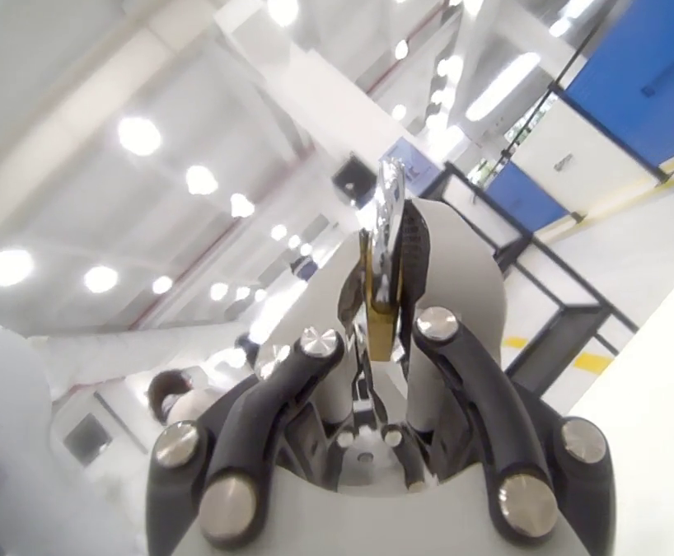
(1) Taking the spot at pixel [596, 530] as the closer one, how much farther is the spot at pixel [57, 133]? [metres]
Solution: About 2.21 m.
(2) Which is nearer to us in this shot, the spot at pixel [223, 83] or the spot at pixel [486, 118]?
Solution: The spot at pixel [223, 83].
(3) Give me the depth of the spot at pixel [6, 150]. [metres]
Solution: About 2.29 m.
